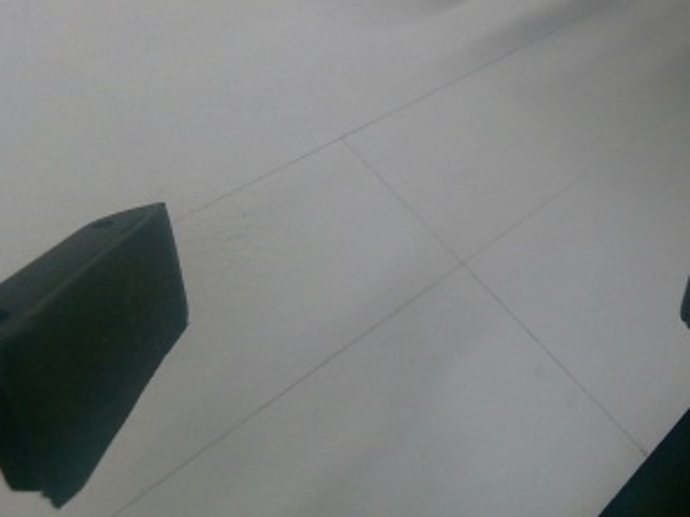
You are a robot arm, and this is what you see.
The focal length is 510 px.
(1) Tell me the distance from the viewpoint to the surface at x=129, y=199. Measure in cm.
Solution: About 24 cm.
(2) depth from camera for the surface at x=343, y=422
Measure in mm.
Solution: 192 mm or so.
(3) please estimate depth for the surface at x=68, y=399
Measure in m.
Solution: 0.07 m.
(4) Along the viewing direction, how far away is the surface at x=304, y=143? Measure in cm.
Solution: 26 cm or so.
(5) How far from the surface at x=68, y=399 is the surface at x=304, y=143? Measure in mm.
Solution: 211 mm or so.
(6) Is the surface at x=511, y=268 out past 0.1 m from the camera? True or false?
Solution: True
